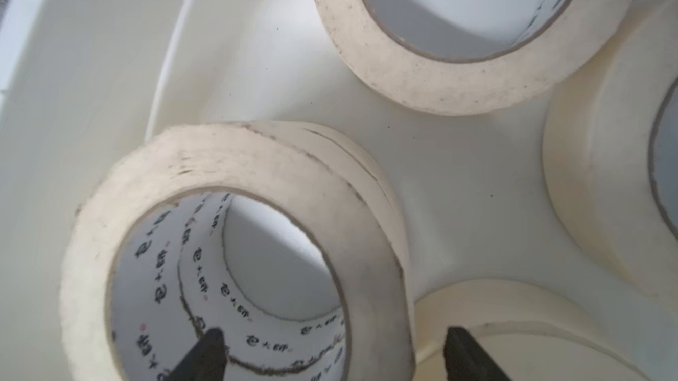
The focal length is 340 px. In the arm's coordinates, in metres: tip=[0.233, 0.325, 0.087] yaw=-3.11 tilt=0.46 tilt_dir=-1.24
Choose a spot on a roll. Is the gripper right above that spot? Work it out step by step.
Roll: at (318, 374)
Spot straight below the gripper: (343, 340)
Gap right in the picture ~ -0.013 m
Gap up in the picture ~ -0.026 m
Picture right, in the arm's axes = (cos(yaw), sin(yaw)) = (cos(-3.11), sin(-3.11)) = (-1.000, -0.032)
Picture up, in the arm's axes = (-sin(yaw), cos(yaw)) = (0.032, -1.000)
Move = gap right * picture right + gap up * picture up = -0.013 * (-1.000, -0.032) + (-0.026) * (0.032, -1.000) = (0.012, 0.026) m
Goal = tip + move = (0.233, 0.325) + (0.012, 0.026) = (0.245, 0.351) m
Distance to move = sqrt(0.012**2 + 0.026**2) = 0.029 m
Lined up (within 0.02 m)? 0.029 >= 0.02, so no
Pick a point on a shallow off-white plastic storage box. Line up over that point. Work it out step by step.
Shallow off-white plastic storage box: at (161, 23)
Spot straight below the gripper: (343, 340)
Gap right in the picture ~ -0.074 m
Gap up in the picture ~ 0.096 m
Picture right, in the arm's axes = (cos(yaw), sin(yaw)) = (cos(-3.11), sin(-3.11)) = (-1.000, -0.032)
Picture up, in the arm's axes = (-sin(yaw), cos(yaw)) = (0.032, -1.000)
Move = gap right * picture right + gap up * picture up = -0.074 * (-1.000, -0.032) + 0.096 * (0.032, -1.000) = (0.077, -0.094) m
Goal = tip + move = (0.233, 0.325) + (0.077, -0.094) = (0.310, 0.231) m
Distance to move = sqrt(0.077**2 + (-0.094)**2) = 0.122 m
Lined up before moving (within 0.02 m)? 0.122 >= 0.02, so no
